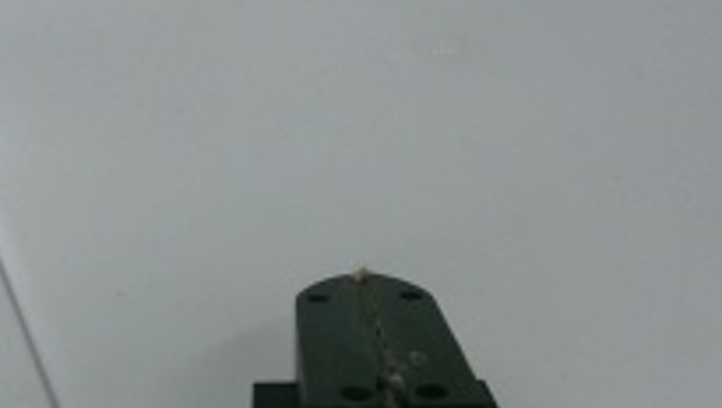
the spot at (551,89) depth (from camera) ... 0.174 m
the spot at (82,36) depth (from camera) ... 0.199 m
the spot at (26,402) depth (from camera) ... 0.105 m
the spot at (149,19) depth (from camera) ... 0.206 m
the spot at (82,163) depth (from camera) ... 0.156 m
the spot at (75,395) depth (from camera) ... 0.109 m
